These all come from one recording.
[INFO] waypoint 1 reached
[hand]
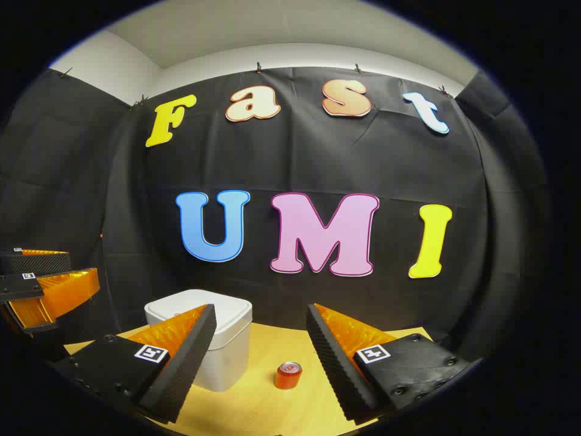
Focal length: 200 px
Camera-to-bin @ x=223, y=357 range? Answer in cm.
26.0 centimetres
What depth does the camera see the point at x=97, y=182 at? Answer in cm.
47.3 centimetres
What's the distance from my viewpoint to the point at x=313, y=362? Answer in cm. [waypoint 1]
46.1 centimetres
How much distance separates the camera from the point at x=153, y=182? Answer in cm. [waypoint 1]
69.1 centimetres
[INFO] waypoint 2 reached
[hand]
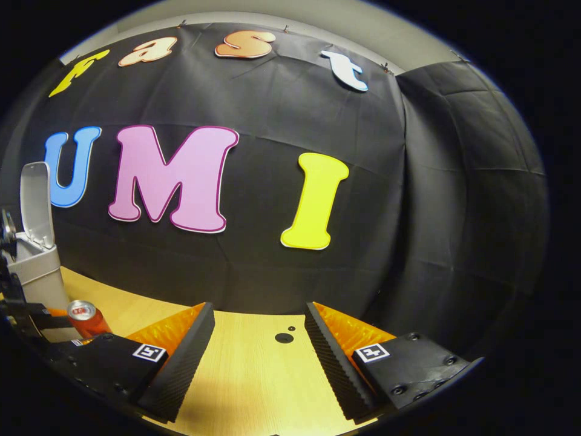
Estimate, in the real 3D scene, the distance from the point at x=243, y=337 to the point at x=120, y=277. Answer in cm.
45.4 centimetres
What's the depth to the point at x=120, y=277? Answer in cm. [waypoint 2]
41.4 centimetres
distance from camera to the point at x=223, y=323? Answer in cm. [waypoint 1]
28.5 centimetres
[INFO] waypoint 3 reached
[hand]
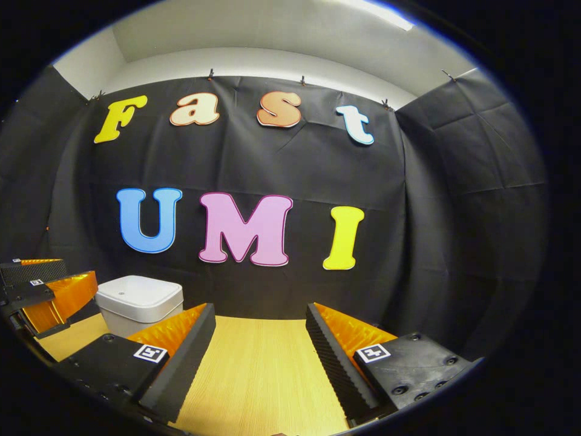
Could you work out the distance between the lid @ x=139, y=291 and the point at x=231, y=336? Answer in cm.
43.4 centimetres
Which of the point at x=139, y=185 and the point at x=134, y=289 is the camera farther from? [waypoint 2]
the point at x=134, y=289
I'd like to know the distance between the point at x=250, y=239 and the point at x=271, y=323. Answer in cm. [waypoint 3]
44.3 centimetres
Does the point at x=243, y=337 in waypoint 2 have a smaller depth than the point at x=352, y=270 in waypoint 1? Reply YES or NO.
YES
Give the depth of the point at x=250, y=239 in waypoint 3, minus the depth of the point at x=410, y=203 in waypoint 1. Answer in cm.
13.9 centimetres
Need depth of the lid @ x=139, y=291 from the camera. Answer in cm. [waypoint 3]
31.5 centimetres
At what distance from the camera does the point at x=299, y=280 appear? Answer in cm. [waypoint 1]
63.9 centimetres
